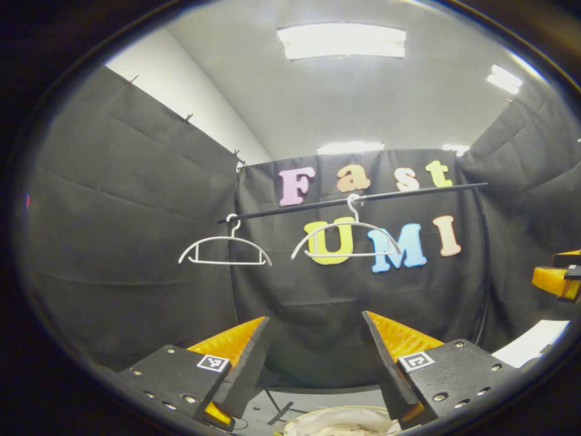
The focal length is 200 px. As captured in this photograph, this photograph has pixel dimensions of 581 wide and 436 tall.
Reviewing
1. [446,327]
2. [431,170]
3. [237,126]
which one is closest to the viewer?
[446,327]

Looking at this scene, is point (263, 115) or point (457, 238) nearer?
point (457, 238)

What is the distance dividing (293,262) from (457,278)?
119.7cm

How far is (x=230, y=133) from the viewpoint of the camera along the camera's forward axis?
234.3 cm

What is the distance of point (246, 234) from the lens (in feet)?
4.707

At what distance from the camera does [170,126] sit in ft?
3.268

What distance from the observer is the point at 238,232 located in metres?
1.455

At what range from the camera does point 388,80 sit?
1.610 metres

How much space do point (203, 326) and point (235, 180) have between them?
1.376 metres

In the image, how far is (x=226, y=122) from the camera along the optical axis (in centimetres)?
223.5

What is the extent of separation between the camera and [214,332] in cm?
91.7

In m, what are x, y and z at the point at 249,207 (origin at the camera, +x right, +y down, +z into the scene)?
(-0.336, -0.098, 1.560)

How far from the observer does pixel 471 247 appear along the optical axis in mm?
926

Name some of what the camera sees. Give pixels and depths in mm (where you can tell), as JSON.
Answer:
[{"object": "white panel", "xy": [531, 342]}, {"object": "black rail", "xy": [350, 198], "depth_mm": 578}, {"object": "laundry hamper", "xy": [343, 413]}]

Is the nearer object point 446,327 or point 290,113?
point 446,327

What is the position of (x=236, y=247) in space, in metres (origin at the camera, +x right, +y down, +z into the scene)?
(-0.408, 0.245, 1.393)

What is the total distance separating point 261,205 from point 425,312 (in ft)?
5.032

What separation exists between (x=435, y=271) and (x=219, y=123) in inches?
110.81
